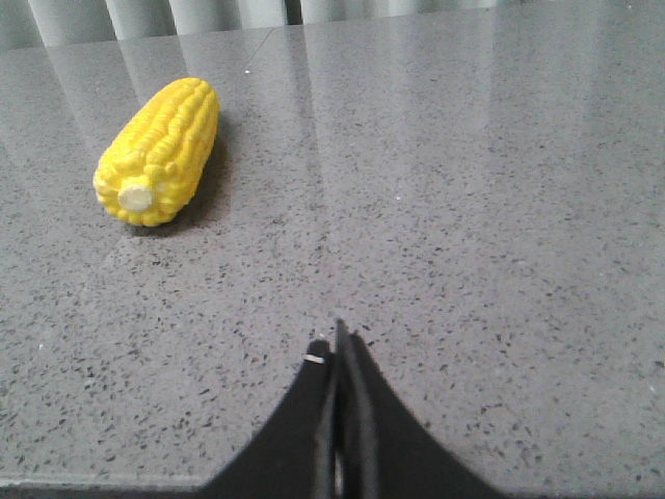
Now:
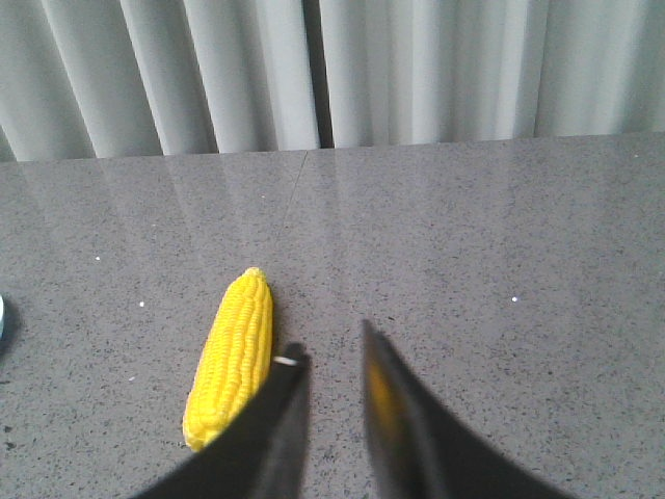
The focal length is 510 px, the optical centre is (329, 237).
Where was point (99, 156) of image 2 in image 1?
[47, 45]
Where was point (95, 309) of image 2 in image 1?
[18, 138]
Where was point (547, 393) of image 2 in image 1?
[538, 159]
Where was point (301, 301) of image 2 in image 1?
[257, 120]
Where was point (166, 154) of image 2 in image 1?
[120, 39]
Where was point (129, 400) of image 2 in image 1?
[44, 197]
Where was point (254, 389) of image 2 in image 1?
[184, 143]
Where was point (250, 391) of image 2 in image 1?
[179, 142]
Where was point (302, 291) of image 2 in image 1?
[259, 114]
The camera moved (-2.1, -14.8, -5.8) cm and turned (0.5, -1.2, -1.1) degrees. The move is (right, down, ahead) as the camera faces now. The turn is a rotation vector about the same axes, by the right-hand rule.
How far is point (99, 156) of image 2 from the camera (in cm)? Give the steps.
Match in image 1: (47, 45)
Lens distortion: small
Corrected for the turn = (47, 45) rotated by (-0.5, 1.2, 1.1) degrees = (65, 47)
Shift in y = 47 - 156 = -109 px
Pixels from centre = 47 - 237 = -190 px
Depth = (focal length * move down - pixels from centre * move ahead) / shift = (510 * (-14.8) - (-190) * (-5.8)) / (-109) = (-7548 - 1102) / (-109) = -8650 / (-109) = 79.4 cm
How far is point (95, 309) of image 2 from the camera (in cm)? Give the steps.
Match in image 1: (18, 138)
Lens distortion: small
Corrected for the turn = (18, 138) rotated by (-0.5, 1.2, 1.1) degrees = (35, 138)
Shift in y = 138 - 309 = -171 px
Pixels from centre = 138 - 237 = -99 px
Depth = (focal length * move down - pixels from centre * move ahead) / shift = (510 * (-14.8) - (-99) * (-5.8)) / (-171) = (-7548 - 574.2) / (-171) = -8122.2 / (-171) = 47.5 cm
